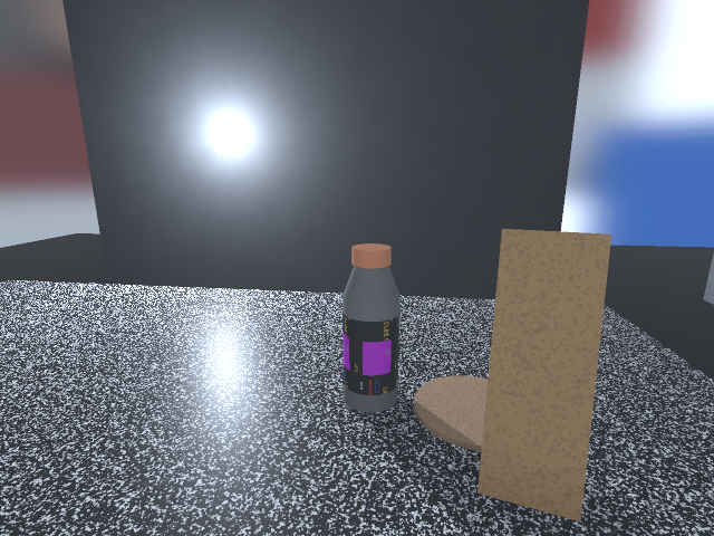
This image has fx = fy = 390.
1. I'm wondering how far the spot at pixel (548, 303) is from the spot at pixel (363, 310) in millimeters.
126 millimetres
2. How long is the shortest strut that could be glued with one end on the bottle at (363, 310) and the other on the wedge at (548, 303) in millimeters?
80 millimetres
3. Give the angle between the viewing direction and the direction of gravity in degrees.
76°
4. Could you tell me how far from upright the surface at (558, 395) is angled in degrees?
12°
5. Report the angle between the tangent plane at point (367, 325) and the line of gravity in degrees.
0°
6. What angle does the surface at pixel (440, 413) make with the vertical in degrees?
90°
